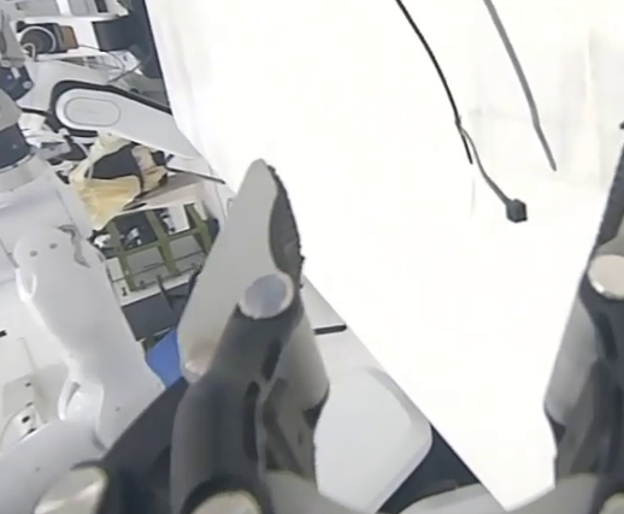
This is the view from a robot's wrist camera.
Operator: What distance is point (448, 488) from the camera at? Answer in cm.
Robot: about 59.1cm
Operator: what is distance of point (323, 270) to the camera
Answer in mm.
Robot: about 465mm
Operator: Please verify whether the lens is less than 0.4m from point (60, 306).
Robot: no
